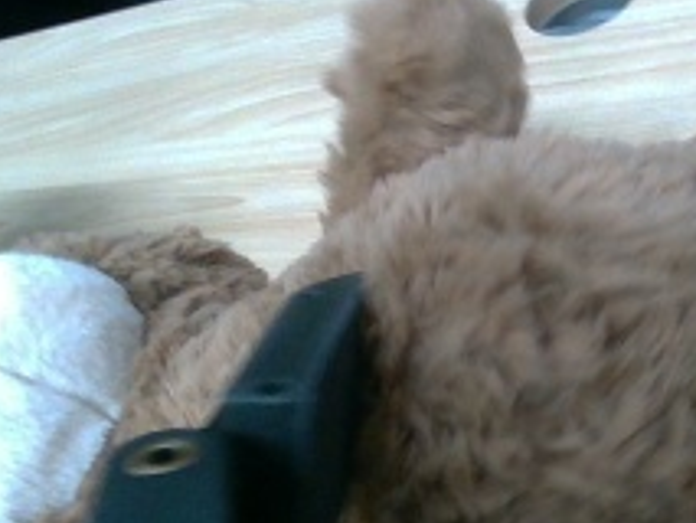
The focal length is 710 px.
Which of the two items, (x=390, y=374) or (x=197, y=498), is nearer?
(x=197, y=498)

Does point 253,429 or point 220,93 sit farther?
point 220,93

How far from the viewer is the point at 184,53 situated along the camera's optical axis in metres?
0.461

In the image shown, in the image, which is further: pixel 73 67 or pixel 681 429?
pixel 73 67

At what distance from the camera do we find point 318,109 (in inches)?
13.84

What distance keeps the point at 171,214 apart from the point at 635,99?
0.723 feet

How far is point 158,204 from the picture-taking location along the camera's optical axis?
371 mm

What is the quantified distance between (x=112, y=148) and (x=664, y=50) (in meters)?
0.305

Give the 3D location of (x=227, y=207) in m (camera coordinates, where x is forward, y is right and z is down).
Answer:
(0.340, -0.054, -0.024)

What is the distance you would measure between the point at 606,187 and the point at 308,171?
0.231 meters

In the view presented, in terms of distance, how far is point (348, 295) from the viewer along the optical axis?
98mm

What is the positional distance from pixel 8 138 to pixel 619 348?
1.664ft

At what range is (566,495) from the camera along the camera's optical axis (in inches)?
3.05

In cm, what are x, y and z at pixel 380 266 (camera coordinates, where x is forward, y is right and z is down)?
(10.5, 0.5, 0.1)

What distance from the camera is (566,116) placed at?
0.264 m

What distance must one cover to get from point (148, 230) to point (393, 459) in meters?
0.292

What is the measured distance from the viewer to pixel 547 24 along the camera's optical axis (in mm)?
308

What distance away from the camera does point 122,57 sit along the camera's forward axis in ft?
1.659

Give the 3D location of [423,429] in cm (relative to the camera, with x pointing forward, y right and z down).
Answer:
(8.7, 0.9, 2.1)

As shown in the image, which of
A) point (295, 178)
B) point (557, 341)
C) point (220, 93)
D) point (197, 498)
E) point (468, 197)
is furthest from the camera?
point (220, 93)

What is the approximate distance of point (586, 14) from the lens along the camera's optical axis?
29.7 centimetres

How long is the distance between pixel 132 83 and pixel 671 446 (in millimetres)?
449

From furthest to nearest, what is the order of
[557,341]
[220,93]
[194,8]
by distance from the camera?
[194,8] → [220,93] → [557,341]
